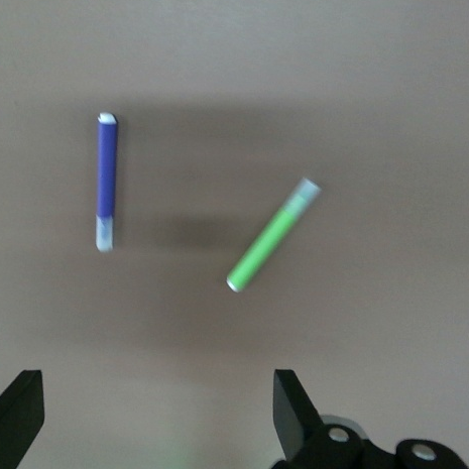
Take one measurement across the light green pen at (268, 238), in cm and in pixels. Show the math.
True size ~ 13.2 cm
Edge pixels: (231, 287), (313, 182)
Size in pixels = sqrt((313 - 231)**2 + (287 - 182)**2) = 133 px
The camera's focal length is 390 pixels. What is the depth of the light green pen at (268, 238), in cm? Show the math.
Distance = focal length * true size / size in pixels = 390 * 13.2 / 133 = 38.7 cm
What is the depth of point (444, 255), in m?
0.376
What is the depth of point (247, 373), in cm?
46.4
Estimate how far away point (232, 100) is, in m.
0.331
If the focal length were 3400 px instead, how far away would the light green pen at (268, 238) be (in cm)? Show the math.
Distance = focal length * true size / size in pixels = 3400 * 13.2 / 133 = 337.4 cm
